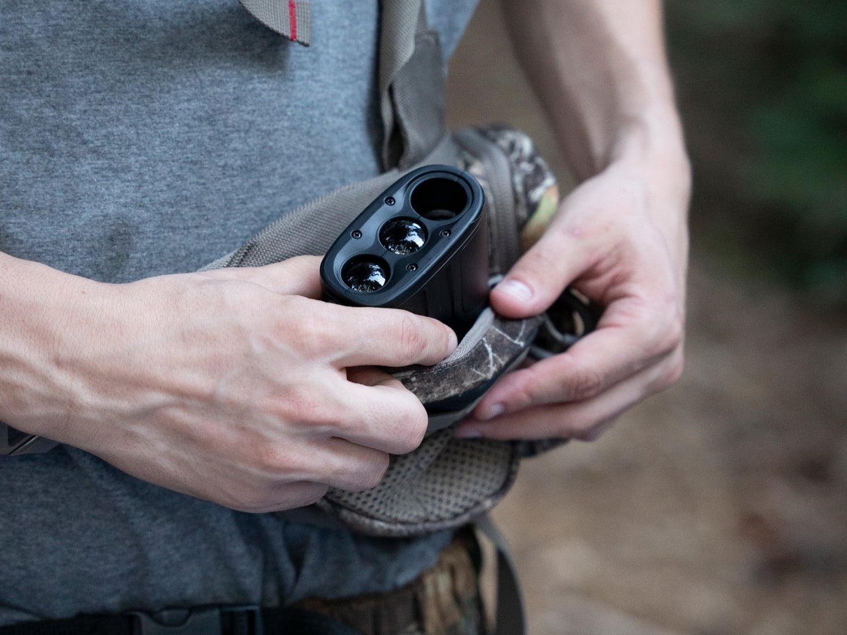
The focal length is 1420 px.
Operator: Give me the range from the camera to the rangefinder lens at pixel (439, 199). (in mm) Don't use digits.
Robot: Five hundred ninety millimetres
Operator: Depth estimate for point (194, 455), please. (in mm) Don't use digits.
Robot: Five hundred forty-two millimetres
Operator: the depth at point (128, 408)? (in mm) Don't use digits.
Robot: Five hundred thirty-three millimetres
Operator: Please verify whether the lens is less than 370 millimetres from point (530, 391).
Robot: No
Operator: If I'm looking through this camera, how far away is point (15, 152)? (in mm) Don't use digits.
Robot: Five hundred eighty millimetres
Operator: From point (128, 408), how far is the rangefinder lens at pixel (439, 199)? (in mm) Don't use digits.
Robot: One hundred fifty-four millimetres
